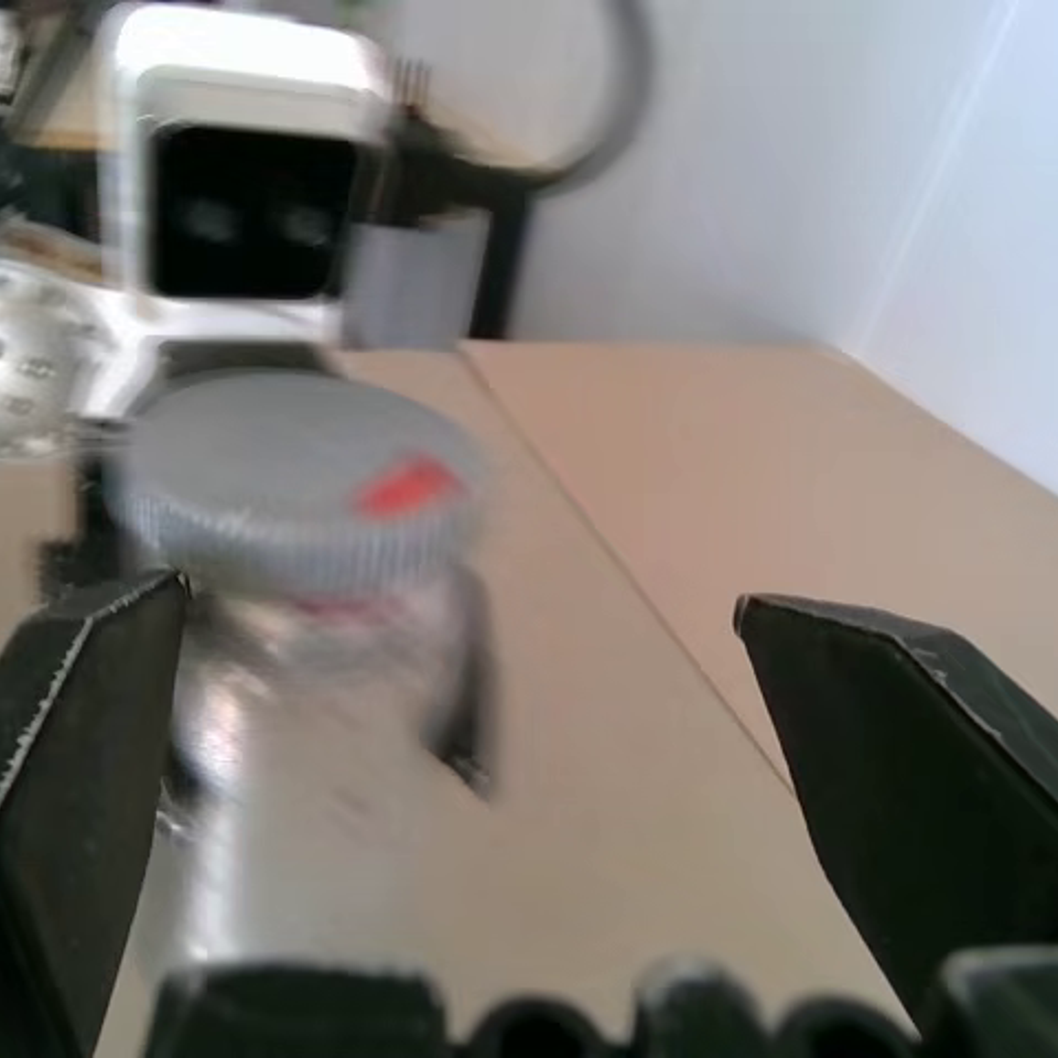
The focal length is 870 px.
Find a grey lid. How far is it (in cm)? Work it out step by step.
Position in the image: (270, 483)
Opposite edges: (119, 470), (477, 500)
Size in the image = sqrt((477 - 119)^2 + (500 - 470)^2) = 359 px
True size: about 4.7 cm
Depth = focal length * true size / size in the image = 870 * 4.7 / 359 = 11.4 cm
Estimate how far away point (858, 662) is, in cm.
8.0
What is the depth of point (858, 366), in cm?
84.3
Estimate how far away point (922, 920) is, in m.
0.071
